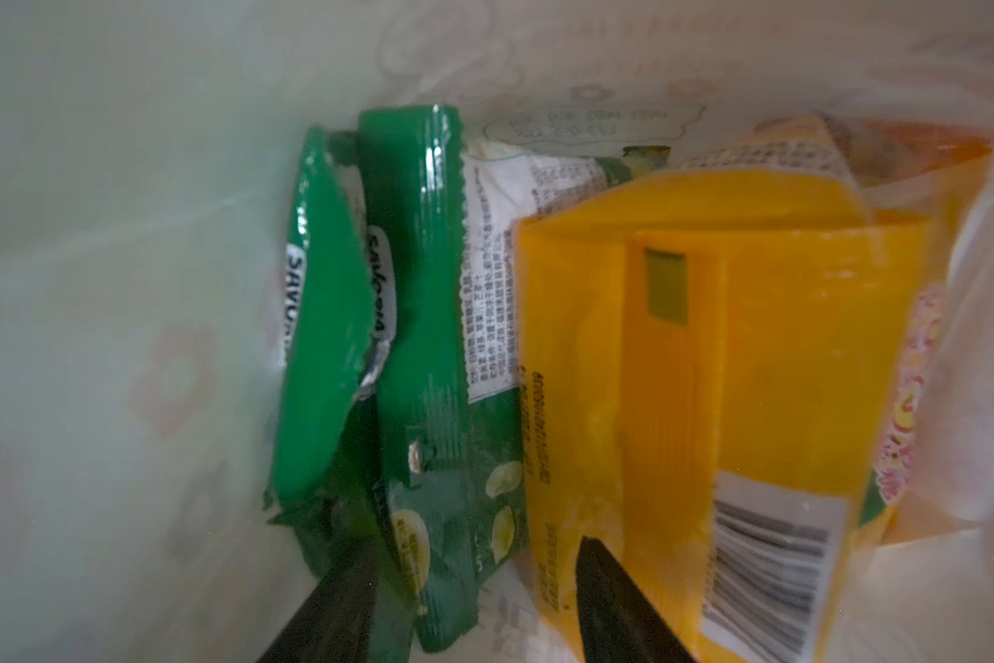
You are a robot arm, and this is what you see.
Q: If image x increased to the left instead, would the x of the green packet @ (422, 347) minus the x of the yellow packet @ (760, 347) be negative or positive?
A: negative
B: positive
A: B
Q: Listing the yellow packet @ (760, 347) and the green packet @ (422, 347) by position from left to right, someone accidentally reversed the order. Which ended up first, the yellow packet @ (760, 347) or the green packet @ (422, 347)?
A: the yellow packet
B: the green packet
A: A
